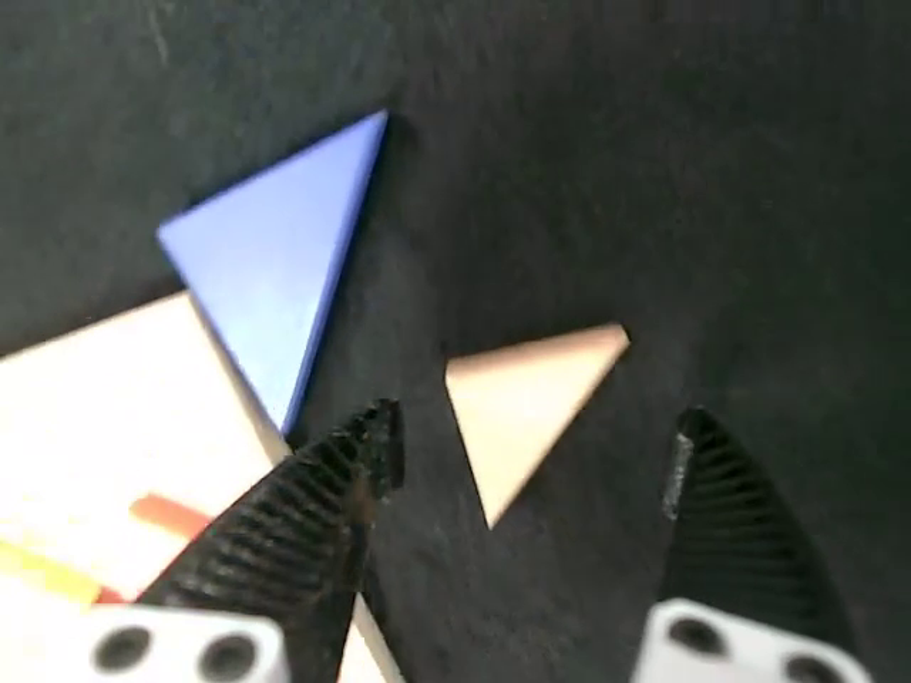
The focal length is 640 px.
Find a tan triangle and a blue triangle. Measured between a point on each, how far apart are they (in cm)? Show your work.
Tan triangle: pixel (520, 394), depth ≈ 12.4 cm
Blue triangle: pixel (258, 252), depth ≈ 12.1 cm
Difference across the image ≈ 5.6 cm
Depth difference = 12.4 − 12.1 = 0.3 cm
Total distance = √(difference across the image² + depth difference²) = √(5.6² + 0.3²) = 5.6 cm
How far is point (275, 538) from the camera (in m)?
0.092
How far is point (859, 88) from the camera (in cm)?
10.8
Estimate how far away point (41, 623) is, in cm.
16.7
